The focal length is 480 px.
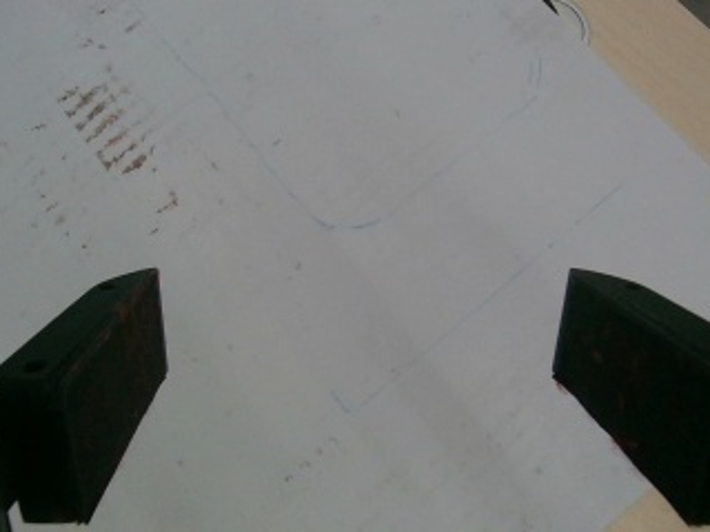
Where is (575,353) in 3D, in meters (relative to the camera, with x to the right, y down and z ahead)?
(0.042, 0.017, 0.095)

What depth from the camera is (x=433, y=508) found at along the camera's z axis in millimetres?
273

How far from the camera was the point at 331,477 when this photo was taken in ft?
0.893

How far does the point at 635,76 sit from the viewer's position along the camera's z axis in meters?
0.358

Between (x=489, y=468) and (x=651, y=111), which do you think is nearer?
(x=489, y=468)

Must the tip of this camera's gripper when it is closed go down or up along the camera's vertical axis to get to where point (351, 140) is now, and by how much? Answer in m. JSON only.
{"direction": "up", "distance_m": 0.088}

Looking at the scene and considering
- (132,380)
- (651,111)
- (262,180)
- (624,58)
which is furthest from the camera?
(624,58)

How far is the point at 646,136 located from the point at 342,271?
220 mm

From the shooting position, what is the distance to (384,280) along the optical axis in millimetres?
298

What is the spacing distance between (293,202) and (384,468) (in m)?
0.168

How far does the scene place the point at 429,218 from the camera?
309 mm

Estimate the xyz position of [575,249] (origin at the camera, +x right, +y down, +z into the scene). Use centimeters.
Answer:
(13.6, -1.0, 31.1)

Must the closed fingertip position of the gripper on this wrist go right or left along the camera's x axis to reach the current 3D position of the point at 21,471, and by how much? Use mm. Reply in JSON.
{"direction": "left", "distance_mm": 45}

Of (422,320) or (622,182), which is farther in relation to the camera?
(622,182)

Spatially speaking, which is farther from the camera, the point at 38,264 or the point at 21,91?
the point at 21,91

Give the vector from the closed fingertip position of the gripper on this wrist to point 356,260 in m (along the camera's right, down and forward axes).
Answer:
(0.001, -0.010, 0.187)

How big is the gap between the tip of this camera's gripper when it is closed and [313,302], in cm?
18.2

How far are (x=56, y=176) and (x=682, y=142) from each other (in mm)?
410

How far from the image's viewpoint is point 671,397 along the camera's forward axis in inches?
2.92

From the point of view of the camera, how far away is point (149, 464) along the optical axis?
10.51 inches

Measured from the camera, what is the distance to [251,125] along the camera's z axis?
1.030 feet

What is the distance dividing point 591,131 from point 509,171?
0.063 meters

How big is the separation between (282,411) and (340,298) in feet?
0.245

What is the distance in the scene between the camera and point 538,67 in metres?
0.336

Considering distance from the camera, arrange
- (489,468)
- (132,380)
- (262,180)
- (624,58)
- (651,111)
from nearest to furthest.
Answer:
(132,380)
(489,468)
(262,180)
(651,111)
(624,58)

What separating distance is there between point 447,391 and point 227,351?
0.131 m

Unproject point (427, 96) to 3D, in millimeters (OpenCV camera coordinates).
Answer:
(47, -113, 326)
